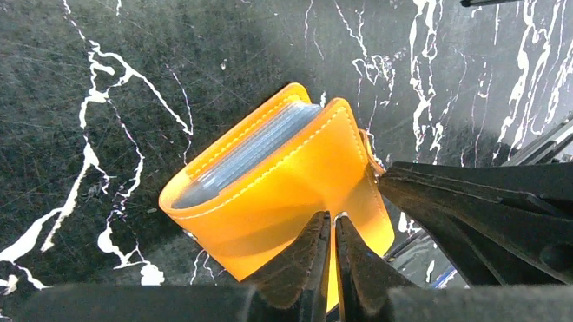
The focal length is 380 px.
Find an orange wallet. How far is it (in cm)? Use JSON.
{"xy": [291, 167], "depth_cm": 13.3}
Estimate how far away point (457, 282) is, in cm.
40.6
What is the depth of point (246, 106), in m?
0.147
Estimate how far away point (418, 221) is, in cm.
16.1
